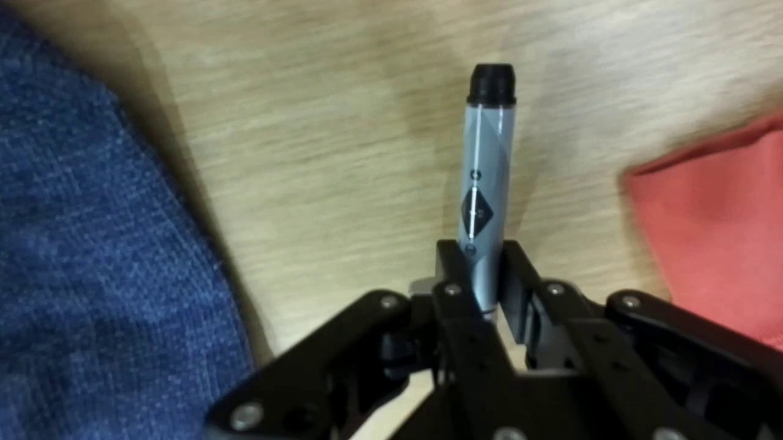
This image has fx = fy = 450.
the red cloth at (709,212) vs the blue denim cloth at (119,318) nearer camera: The red cloth.
